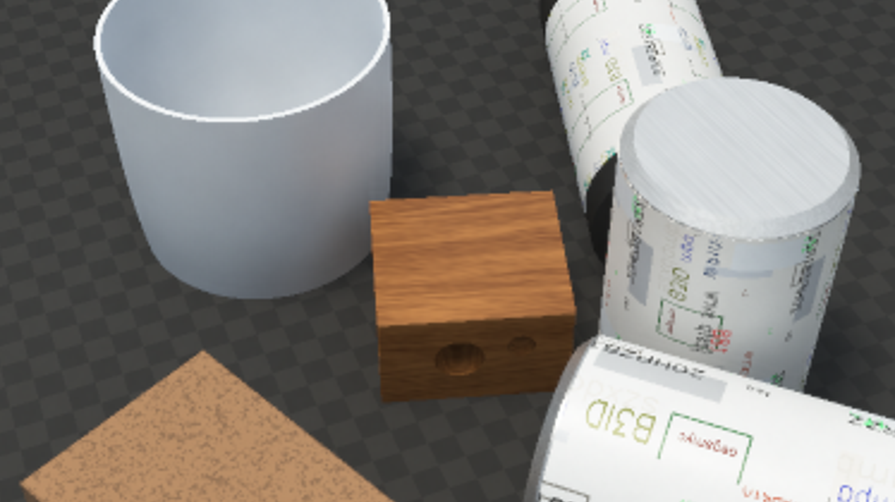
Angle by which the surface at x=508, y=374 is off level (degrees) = 90
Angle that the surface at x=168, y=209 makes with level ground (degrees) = 88
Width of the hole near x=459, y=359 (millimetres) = 18
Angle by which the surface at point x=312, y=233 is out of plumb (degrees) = 3
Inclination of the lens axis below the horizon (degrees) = 45
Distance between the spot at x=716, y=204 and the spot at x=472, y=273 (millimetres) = 105
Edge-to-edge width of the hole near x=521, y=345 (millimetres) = 10
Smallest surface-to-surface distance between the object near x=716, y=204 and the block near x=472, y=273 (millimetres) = 11
